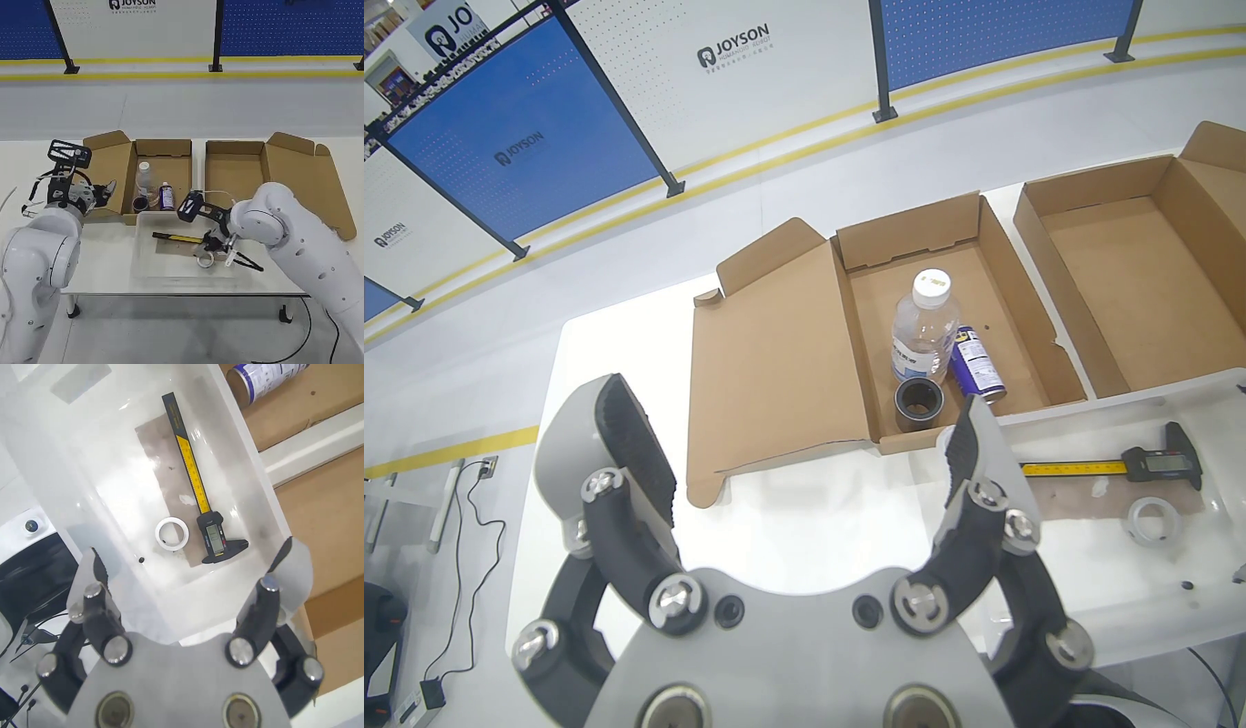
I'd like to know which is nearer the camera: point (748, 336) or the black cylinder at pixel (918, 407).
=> The black cylinder at pixel (918, 407)
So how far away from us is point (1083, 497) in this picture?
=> ~331 mm
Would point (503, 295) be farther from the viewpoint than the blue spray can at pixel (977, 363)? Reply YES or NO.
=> YES
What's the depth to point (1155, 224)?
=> ~421 mm
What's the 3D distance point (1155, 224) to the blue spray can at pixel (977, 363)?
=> ~362 mm
